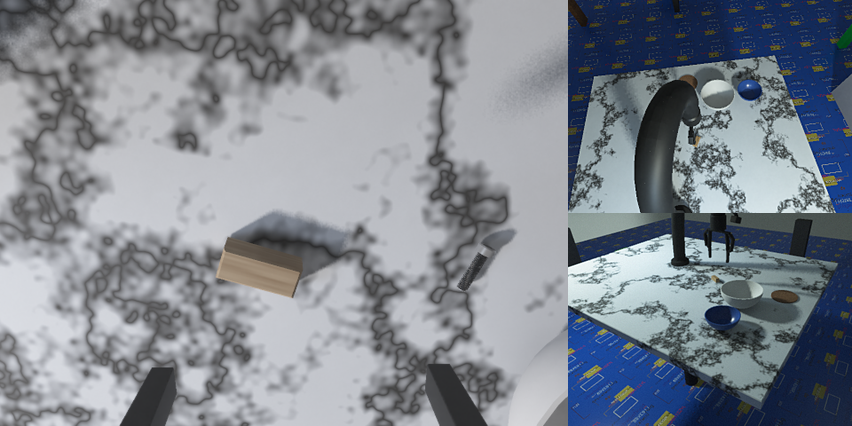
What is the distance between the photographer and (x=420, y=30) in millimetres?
195

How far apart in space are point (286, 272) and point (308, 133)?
0.07 m

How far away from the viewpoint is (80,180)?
0.22m

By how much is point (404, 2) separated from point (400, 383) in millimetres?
207

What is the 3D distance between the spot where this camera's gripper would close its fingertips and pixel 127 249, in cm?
13.0

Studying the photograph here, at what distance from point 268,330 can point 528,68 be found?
0.619 ft

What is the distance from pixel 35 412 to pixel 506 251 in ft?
0.96

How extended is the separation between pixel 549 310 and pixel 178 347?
0.21m

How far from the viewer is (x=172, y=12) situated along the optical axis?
193 millimetres

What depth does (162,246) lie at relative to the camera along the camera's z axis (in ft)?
0.75

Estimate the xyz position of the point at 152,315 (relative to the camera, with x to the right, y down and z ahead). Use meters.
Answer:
(-0.075, 0.058, 0.242)

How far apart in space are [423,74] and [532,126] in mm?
60

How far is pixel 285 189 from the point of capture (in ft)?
0.72

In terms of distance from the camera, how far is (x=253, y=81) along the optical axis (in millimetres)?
202

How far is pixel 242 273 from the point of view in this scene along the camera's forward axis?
0.21m

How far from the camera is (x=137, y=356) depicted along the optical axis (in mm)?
251

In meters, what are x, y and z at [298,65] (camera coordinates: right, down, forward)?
(0.007, -0.069, 0.200)

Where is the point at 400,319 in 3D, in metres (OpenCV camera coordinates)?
(0.066, 0.061, 0.242)

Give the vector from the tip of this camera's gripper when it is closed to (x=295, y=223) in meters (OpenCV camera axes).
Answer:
(0.001, -0.050, 0.083)

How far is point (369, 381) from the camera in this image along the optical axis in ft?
0.84
